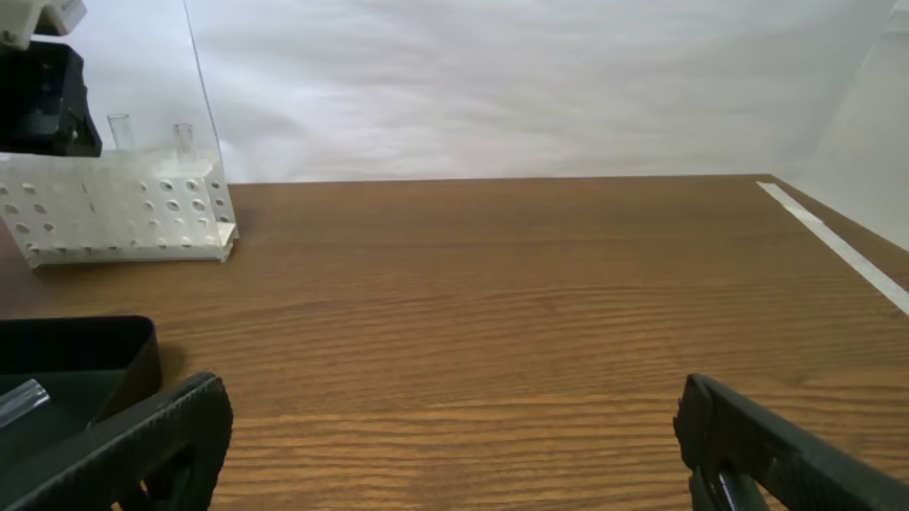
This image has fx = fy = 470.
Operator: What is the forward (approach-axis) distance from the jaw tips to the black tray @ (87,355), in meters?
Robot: approximately 0.143 meters
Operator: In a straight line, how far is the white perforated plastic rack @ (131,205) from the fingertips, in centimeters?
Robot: approximately 43.8 centimeters
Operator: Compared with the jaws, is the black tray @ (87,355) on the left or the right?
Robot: left
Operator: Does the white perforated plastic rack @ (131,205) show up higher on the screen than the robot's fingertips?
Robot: yes
